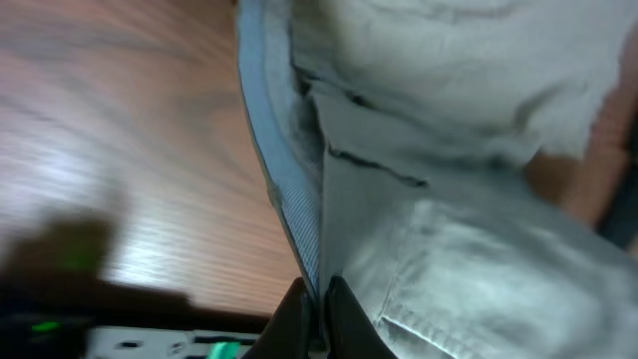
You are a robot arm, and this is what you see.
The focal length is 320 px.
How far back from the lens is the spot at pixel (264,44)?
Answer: I'd say 24.4 cm.
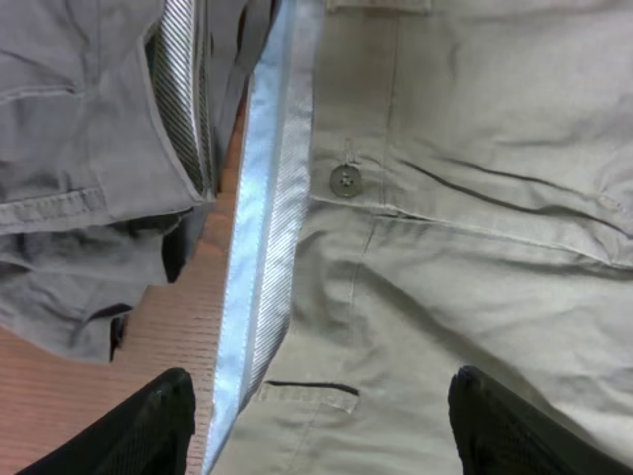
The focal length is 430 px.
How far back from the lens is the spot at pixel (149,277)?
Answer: I'd say 19.2 cm.
